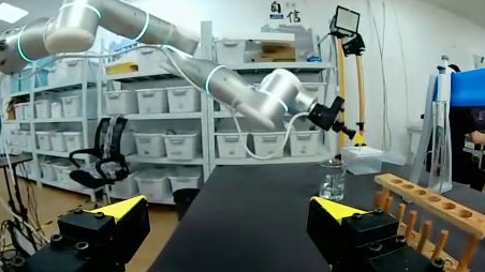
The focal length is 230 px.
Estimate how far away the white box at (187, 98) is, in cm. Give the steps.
Physical span ≈ 30.1 cm
Opposite edges: (168, 100), (200, 98)
Span in the image = sqrt((200 - 168)^2 + (100 - 98)^2) = 32 px
Distance from the camera = focal length * physical span / span in the image = 230 * 30.1 / 32 = 216.3 cm
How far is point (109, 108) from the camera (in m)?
2.05
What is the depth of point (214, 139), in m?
2.00
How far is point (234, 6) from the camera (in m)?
2.44
